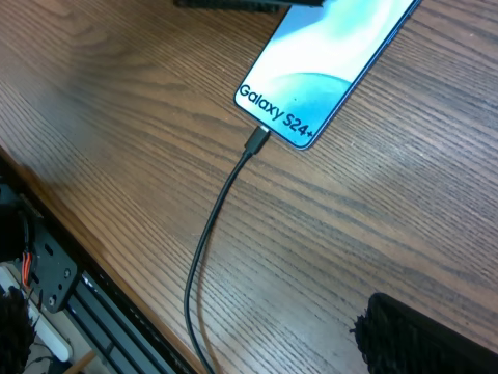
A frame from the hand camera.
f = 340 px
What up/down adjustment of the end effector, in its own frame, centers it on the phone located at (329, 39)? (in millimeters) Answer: For the arm to point straight at the phone located at (329, 39), its up/down shift in the tool frame is 66 mm up.
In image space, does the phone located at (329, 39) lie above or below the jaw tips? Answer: In the camera image, the phone located at (329, 39) is above the jaw tips.
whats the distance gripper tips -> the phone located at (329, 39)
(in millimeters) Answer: The fingertips are 219 mm from the phone located at (329, 39).
